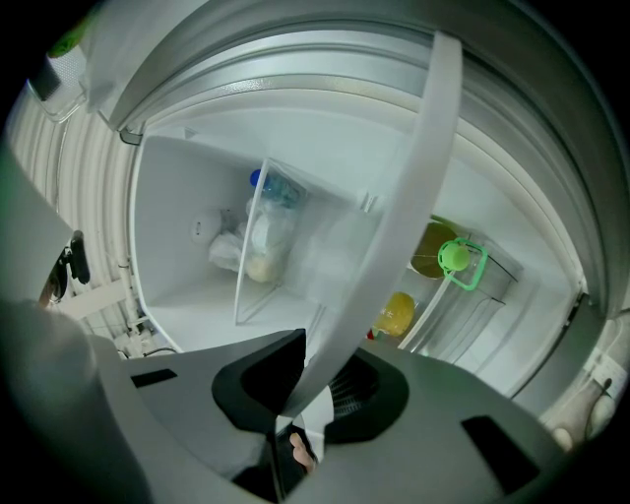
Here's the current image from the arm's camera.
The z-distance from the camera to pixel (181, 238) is 0.315 m.
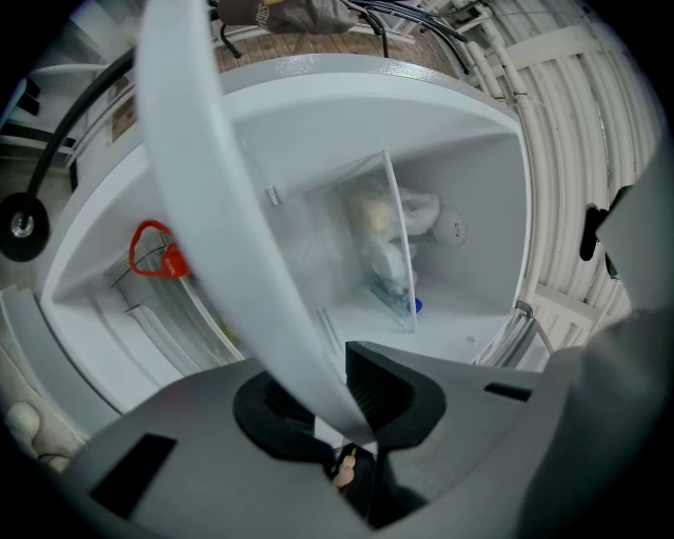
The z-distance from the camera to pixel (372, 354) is 0.082 m.
